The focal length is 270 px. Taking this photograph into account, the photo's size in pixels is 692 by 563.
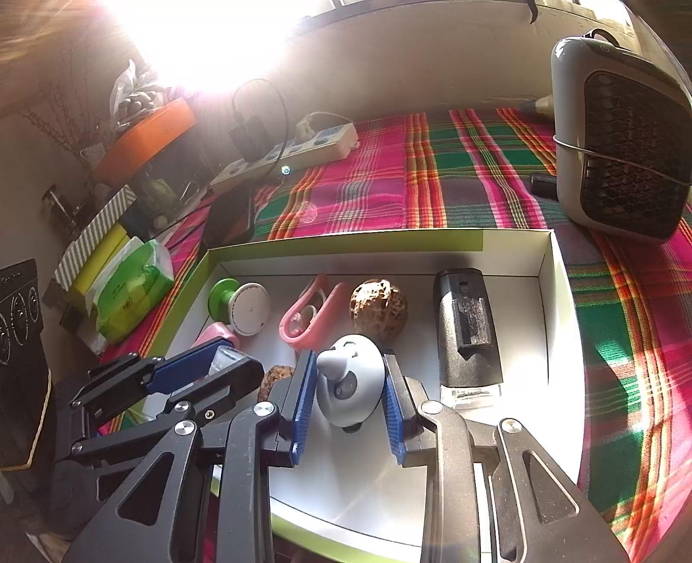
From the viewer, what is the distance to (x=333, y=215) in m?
0.226

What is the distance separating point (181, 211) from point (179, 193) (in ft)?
0.141

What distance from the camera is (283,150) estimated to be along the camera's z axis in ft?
1.097

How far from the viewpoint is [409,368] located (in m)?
0.124

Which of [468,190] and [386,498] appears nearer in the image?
[386,498]

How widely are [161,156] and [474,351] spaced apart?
58.3cm

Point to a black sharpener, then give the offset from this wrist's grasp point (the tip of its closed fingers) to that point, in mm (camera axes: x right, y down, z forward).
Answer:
(465,329), offset (50, -20, -25)

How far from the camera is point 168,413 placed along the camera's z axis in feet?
0.304

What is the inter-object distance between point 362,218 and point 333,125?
0.266 metres

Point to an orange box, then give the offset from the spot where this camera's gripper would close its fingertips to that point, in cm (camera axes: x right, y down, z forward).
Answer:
(143, 139), offset (-36.2, -30.8, 18.6)

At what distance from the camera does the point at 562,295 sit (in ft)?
0.277

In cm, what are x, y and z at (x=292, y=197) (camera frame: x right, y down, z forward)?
(-5.8, -10.3, 27.7)

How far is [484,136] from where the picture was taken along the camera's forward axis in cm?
24.4

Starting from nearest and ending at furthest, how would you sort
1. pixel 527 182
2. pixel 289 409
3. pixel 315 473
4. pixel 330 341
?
1. pixel 289 409
2. pixel 315 473
3. pixel 330 341
4. pixel 527 182

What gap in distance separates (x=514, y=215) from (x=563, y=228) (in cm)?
3.9

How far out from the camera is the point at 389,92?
0.350 meters

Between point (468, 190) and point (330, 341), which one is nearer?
point (330, 341)

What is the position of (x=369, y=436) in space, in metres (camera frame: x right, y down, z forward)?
(0.012, 0.067, 0.110)

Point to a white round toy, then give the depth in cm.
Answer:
(350, 381), 9.7 cm

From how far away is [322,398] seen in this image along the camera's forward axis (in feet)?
0.344
